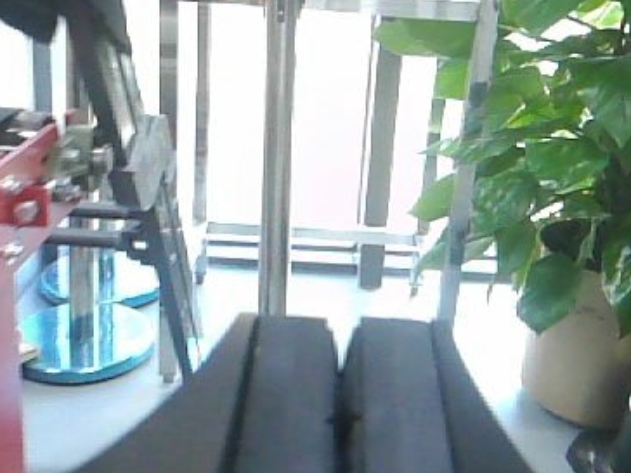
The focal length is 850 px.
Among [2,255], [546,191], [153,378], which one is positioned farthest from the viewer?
[153,378]

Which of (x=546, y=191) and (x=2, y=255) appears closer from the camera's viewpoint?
(x=2, y=255)

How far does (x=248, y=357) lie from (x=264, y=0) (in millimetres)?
1405

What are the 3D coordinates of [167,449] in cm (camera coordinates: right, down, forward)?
(-1.4, 2.0, 8.4)

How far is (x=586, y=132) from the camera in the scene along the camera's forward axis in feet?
4.826

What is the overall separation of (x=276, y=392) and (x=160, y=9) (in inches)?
60.08

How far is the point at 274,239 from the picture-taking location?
5.296 ft

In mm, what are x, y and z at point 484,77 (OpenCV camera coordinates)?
(305, -288, 1531)

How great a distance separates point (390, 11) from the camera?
1.490 meters

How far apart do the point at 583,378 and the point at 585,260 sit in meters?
0.269

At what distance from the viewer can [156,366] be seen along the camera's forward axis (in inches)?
74.40

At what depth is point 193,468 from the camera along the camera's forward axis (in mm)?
81

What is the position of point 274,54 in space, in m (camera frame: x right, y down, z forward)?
(-0.070, -0.314, 1.461)

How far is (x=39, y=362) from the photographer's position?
1837 mm

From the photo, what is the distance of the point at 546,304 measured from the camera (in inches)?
61.00

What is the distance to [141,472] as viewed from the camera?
80 millimetres

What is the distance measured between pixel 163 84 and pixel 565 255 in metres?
0.803

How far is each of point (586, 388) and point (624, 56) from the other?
0.663m

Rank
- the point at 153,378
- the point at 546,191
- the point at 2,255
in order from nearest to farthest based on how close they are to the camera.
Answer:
the point at 2,255 → the point at 546,191 → the point at 153,378

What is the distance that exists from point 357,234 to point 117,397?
2.402 ft

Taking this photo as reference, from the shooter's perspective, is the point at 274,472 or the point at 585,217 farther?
the point at 585,217

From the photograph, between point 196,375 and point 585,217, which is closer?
point 196,375

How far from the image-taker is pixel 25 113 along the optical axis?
0.734m
